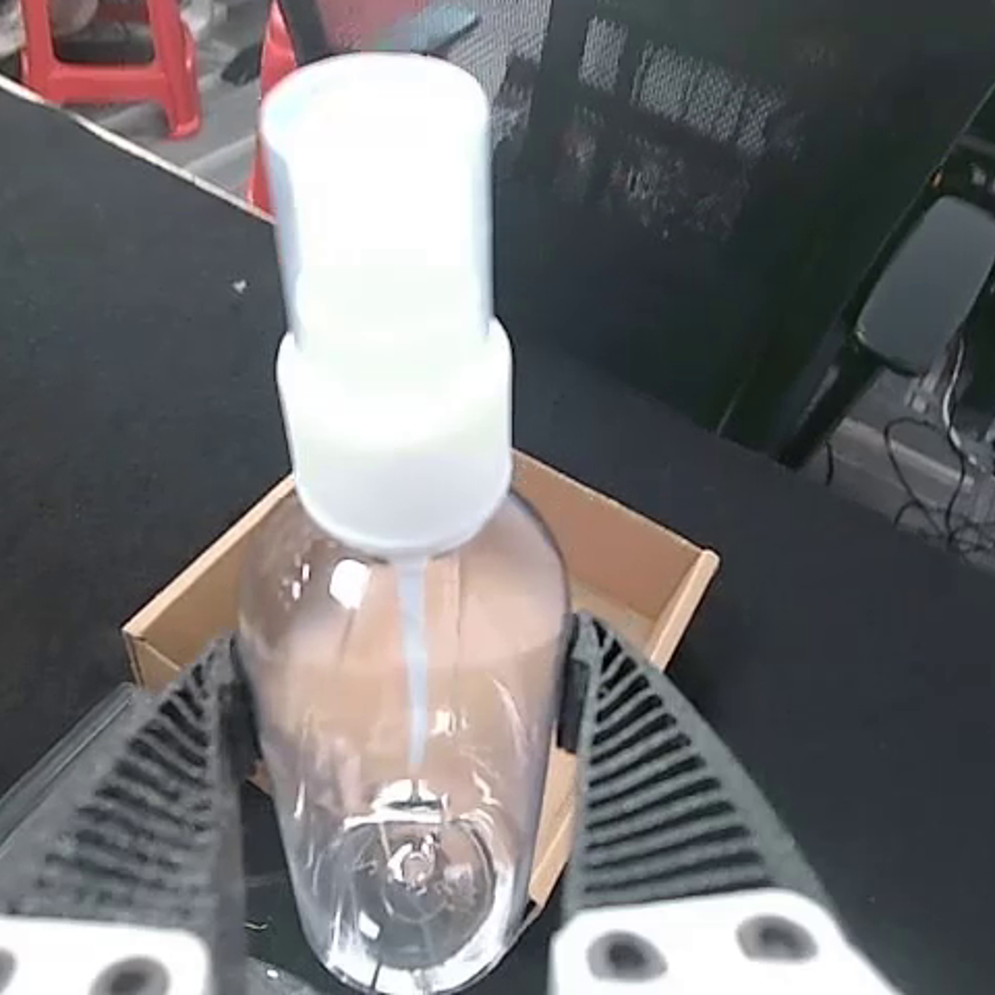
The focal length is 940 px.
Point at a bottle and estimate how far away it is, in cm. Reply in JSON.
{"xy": [407, 602], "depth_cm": 10.5}
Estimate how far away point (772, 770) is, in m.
0.343
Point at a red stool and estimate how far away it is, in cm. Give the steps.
Location: (166, 81)
Edge pixels: (23, 69), (193, 69)
Apparent size = 193 - 23 = 170 px
Real size ≈ 24.9 cm
Distance from the camera = focal length × real size / apparent size = 940 × 24.9 / 170 = 137.7 cm
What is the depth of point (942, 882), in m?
0.325
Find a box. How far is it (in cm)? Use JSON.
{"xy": [641, 579], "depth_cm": 36.5}
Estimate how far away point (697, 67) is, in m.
0.515
